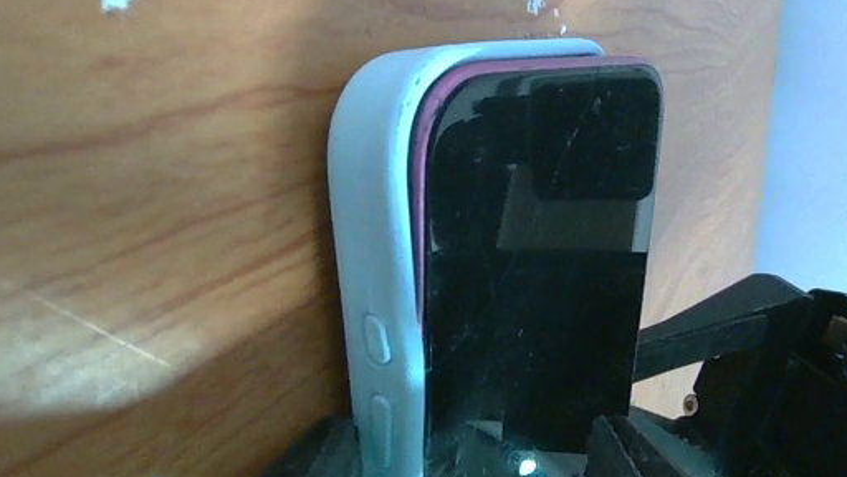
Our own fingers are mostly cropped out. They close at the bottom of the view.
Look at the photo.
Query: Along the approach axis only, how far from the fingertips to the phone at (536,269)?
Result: approximately 0.4 in
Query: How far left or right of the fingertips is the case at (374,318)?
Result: left by 0.5 in
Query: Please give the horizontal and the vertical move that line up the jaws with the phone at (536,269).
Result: right by 0.4 in / up by 1.0 in
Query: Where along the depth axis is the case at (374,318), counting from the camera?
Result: approximately 3.3 in
